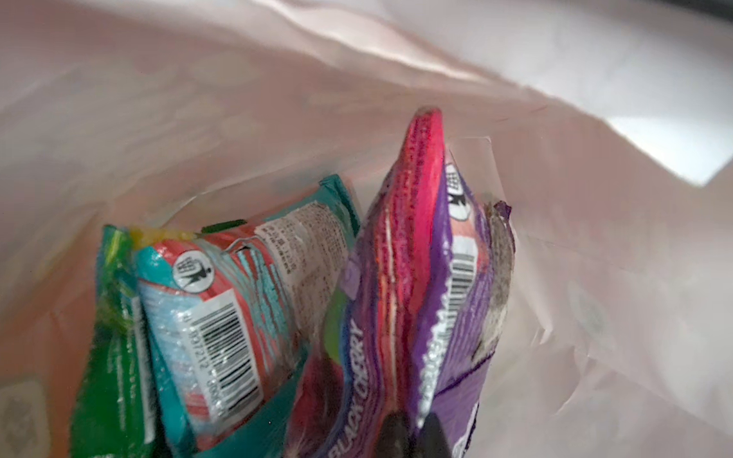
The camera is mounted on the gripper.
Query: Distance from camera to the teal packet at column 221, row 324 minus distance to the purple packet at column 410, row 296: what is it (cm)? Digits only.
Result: 4.9
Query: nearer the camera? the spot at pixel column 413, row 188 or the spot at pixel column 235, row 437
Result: spot at pixel column 413, row 188
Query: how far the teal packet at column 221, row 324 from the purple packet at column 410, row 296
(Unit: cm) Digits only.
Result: 7.2
